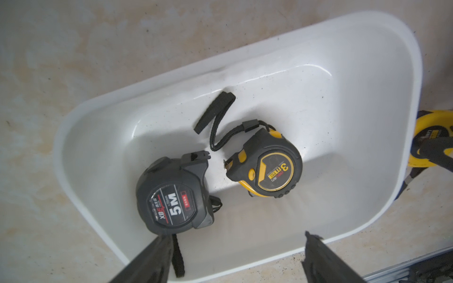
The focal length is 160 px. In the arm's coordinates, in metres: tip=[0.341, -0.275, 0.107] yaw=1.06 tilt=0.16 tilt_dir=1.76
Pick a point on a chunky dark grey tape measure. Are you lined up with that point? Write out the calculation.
Chunky dark grey tape measure: at (175, 200)
Where the gripper would land: (222, 167)
Gap right in the picture ≈ -0.045 m
Gap up in the picture ≈ -0.008 m
Picture right, in the arm's axes = (cos(yaw), sin(yaw)) = (cos(1.06), sin(1.06)) = (0.489, 0.872)
Picture up, in the arm's axes = (-sin(yaw), cos(yaw)) = (-0.872, 0.489)
Move = gap right × picture right + gap up × picture up = -0.045 × (0.489, 0.872) + (-0.008) × (-0.872, 0.489) = (-0.015, -0.043) m
New position = tip + move = (0.341, -0.275) + (-0.015, -0.043) = (0.326, -0.318) m
Length of the move = √((-0.015)² + (-0.043)²) = 0.046 m
Lined up (within 0.02 m)? 0.046 ≥ 0.02, so no
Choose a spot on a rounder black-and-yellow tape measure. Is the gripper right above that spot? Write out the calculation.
Rounder black-and-yellow tape measure: at (266, 168)
Where the gripper would land: (222, 167)
Gap right in the picture ≈ 0.037 m
Gap up in the picture ≈ 0.015 m
Picture right, in the arm's axes = (cos(yaw), sin(yaw)) = (cos(1.06), sin(1.06)) = (0.489, 0.872)
Picture up, in the arm's axes = (-sin(yaw), cos(yaw)) = (-0.872, 0.489)
Move = gap right × picture right + gap up × picture up = 0.037 × (0.489, 0.872) + 0.015 × (-0.872, 0.489) = (0.005, 0.040) m
New position = tip + move = (0.341, -0.275) + (0.005, 0.040) = (0.346, -0.235) m
Length of the move = √(0.005² + 0.040²) = 0.040 m
Lined up (within 0.02 m)? 0.040 ≥ 0.02, so no
